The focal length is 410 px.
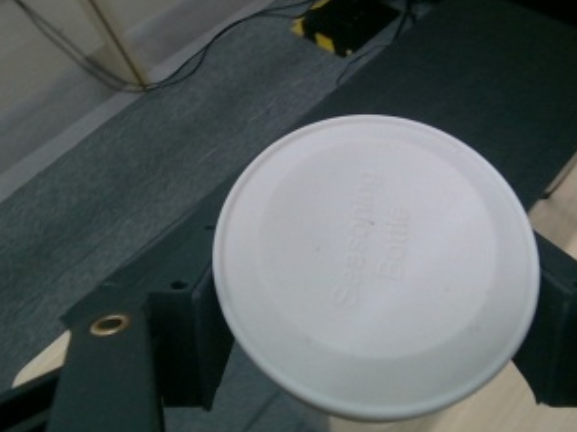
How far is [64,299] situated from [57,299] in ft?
0.088

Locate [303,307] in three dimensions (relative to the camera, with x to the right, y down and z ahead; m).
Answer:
(0.003, 0.017, 0.074)

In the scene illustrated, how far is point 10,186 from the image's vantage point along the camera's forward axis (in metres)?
1.701

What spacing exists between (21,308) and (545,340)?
1.668 metres

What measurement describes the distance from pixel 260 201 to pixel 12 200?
1921 millimetres

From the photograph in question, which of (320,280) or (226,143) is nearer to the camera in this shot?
(320,280)

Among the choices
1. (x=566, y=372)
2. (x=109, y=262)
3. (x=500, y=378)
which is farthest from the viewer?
(x=109, y=262)

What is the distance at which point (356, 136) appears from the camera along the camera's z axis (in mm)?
88

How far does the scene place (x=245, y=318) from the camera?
0.074m

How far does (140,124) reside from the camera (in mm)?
1804

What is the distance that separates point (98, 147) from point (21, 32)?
47.2 cm

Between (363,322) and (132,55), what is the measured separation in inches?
78.36

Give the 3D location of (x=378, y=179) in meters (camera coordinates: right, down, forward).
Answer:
(0.019, -0.008, 0.083)

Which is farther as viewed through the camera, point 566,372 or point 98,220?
point 98,220

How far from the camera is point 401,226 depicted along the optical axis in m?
0.078

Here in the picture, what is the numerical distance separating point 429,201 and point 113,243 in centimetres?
156.6

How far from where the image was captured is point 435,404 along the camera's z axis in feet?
0.213

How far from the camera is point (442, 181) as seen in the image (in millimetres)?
82

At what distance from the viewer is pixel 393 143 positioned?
0.284ft

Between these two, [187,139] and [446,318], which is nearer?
[446,318]

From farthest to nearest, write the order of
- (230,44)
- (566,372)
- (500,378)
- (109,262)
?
(230,44) → (109,262) → (500,378) → (566,372)

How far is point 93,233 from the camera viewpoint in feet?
5.040

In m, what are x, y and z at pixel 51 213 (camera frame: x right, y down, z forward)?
(-0.899, -0.011, 1.611)
